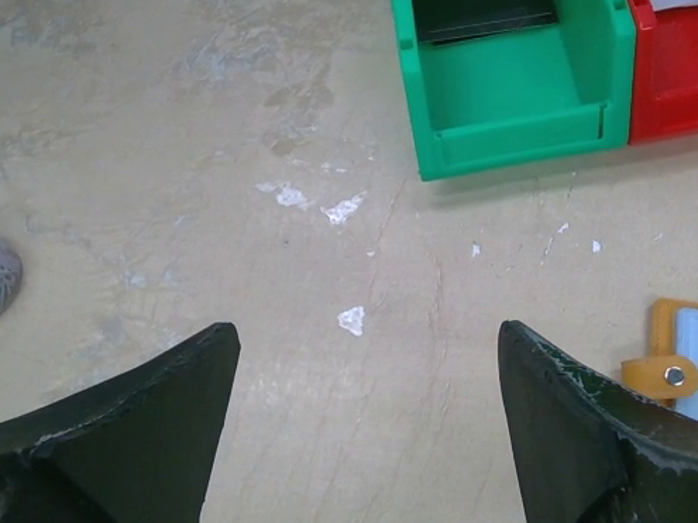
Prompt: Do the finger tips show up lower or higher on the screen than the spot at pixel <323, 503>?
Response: higher

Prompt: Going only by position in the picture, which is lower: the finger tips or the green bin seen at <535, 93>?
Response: the finger tips

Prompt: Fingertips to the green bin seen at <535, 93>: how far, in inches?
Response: 10.3 in

